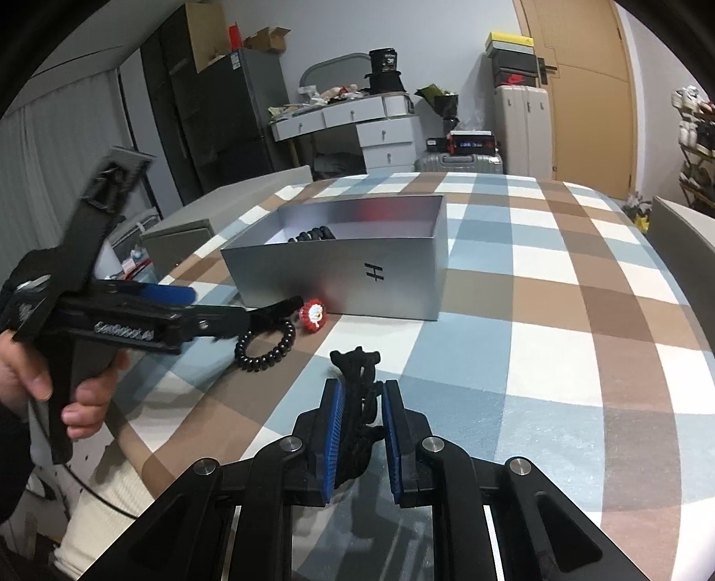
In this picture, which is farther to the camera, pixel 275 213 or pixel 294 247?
pixel 275 213

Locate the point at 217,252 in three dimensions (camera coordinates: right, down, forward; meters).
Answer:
(-0.233, -0.067, 0.433)

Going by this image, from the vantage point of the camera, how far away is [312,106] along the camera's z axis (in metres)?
1.577

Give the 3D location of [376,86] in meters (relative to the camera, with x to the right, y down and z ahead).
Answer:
(0.111, -1.274, 1.443)

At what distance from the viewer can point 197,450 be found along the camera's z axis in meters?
0.139

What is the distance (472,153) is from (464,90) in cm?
80.1

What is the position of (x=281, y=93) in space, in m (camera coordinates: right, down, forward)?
(-0.617, -1.620, 1.873)

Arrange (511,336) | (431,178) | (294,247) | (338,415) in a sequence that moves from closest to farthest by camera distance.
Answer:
(338,415) < (511,336) < (294,247) < (431,178)

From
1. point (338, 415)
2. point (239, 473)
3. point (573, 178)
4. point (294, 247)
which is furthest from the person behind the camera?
point (573, 178)

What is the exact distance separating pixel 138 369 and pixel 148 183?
3.289 m

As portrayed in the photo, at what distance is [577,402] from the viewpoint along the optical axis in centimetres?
11.7

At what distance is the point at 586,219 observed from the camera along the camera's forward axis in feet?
0.980

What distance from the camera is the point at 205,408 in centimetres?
16.8

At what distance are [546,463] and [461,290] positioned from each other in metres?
0.150

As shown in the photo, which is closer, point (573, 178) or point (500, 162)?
point (500, 162)

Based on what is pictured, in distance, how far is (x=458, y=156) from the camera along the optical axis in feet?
4.213

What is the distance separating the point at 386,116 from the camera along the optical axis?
1486 mm

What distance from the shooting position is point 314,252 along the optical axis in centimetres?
19.8

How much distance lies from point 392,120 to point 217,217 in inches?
55.59

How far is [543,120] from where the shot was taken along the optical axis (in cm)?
111.4

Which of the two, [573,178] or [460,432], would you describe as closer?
[460,432]

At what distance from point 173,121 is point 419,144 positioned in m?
2.197

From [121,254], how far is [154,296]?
5.196 feet
